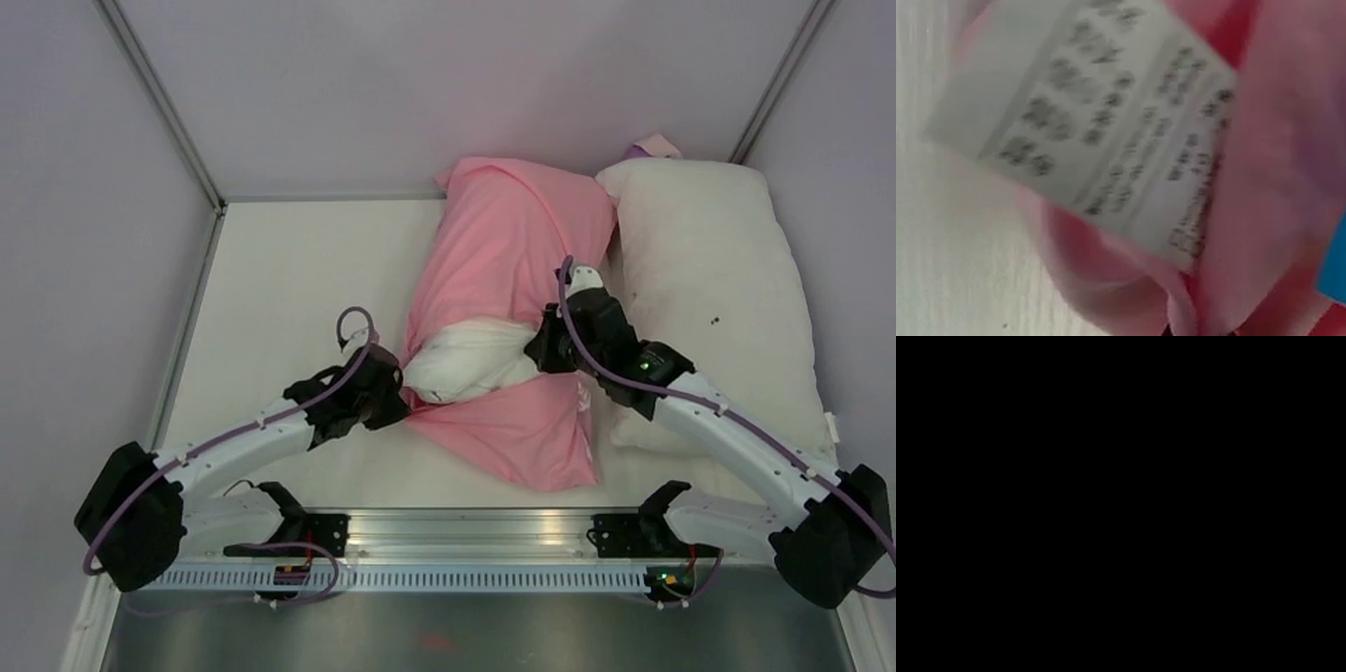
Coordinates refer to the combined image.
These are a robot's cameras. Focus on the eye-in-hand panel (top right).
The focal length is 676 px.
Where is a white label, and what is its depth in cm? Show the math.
Location: (1085, 84)
Edges: (1051, 201), (1163, 2)
Apparent size = sqrt((1163 - 1051)^2 + (201 - 2)^2) = 228 px
Actual size: about 4.1 cm
Depth = focal length * actual size / apparent size = 676 * 4.1 / 228 = 12.2 cm
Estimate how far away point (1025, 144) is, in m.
0.11
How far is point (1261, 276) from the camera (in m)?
0.14
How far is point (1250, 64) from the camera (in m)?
0.14
